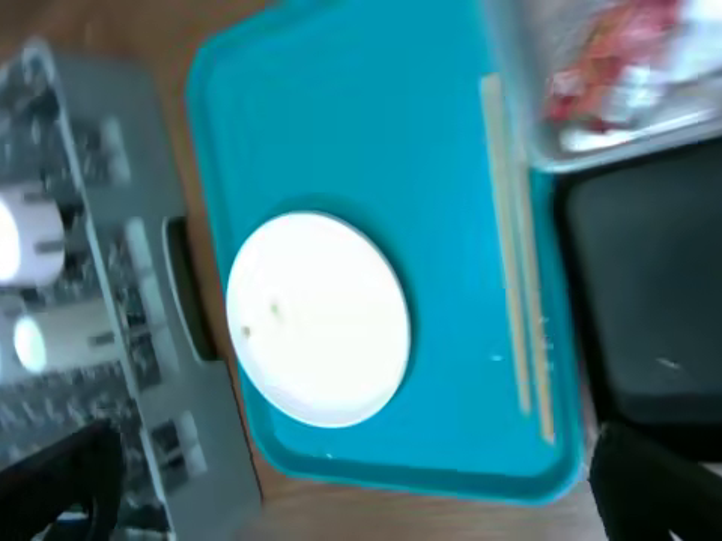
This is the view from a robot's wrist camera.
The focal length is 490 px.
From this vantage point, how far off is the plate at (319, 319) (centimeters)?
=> 43.2 centimeters
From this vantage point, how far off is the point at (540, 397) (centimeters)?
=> 35.0 centimeters
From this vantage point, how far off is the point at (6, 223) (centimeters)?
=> 50.6 centimeters
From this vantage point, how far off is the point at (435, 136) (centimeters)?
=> 36.3 centimeters
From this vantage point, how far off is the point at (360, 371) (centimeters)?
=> 42.0 centimeters
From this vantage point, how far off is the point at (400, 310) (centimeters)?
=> 39.1 centimeters
